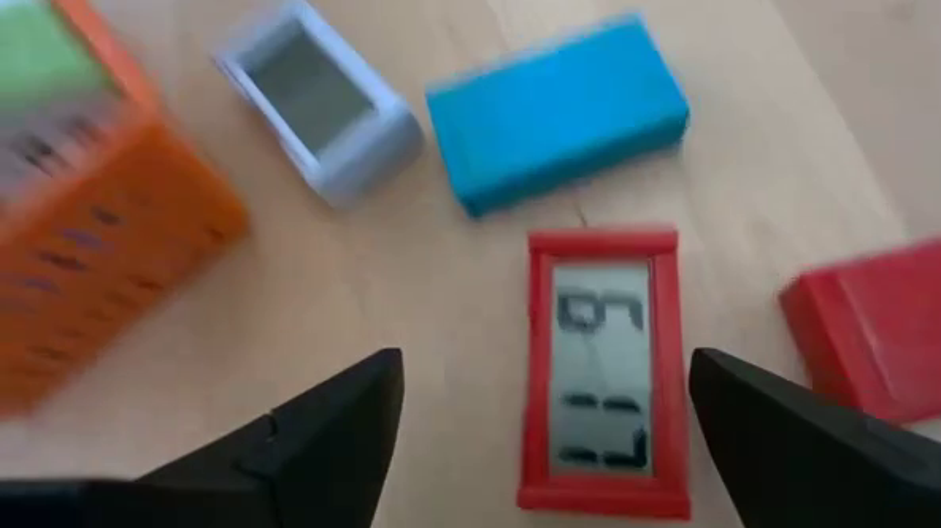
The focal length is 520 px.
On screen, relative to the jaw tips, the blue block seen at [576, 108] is higher.
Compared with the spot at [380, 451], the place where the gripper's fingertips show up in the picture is higher.
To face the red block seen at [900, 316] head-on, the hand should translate 69 millimeters to the right and 13 millimeters up.
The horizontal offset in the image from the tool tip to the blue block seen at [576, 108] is 7 millimeters to the right.
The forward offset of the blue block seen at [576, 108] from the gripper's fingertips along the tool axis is 41 millimeters.
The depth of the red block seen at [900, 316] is 103 millimeters.
